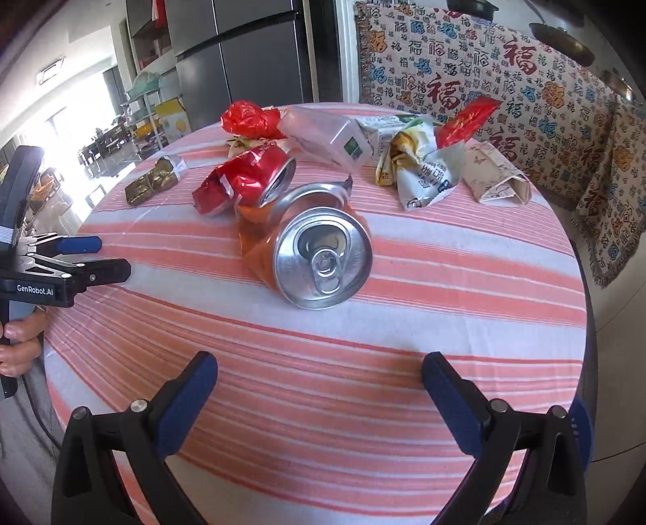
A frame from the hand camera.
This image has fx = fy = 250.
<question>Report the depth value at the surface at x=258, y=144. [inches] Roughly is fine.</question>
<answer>9</answer>
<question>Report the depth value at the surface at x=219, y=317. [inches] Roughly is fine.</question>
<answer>6</answer>
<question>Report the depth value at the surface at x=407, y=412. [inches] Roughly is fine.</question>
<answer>4</answer>
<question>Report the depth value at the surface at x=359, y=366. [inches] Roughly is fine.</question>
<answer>5</answer>
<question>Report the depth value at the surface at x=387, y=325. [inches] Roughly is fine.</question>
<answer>5</answer>
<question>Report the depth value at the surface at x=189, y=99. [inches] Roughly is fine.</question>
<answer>41</answer>
